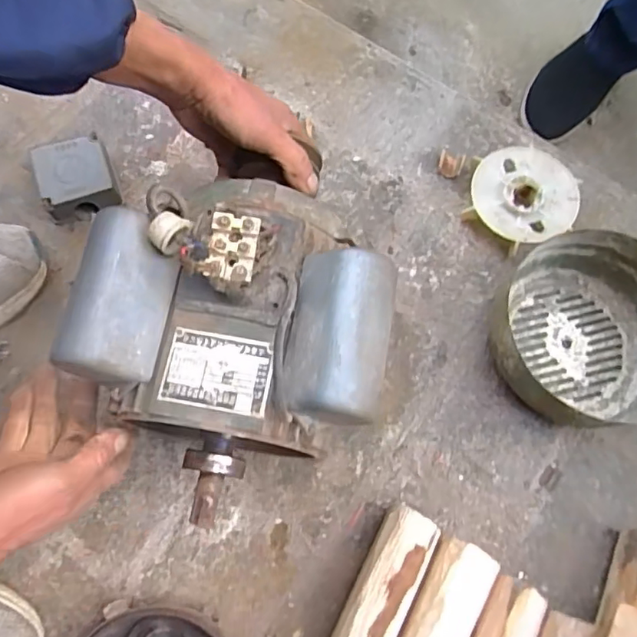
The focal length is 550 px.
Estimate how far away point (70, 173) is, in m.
0.540
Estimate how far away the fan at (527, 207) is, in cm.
57.6
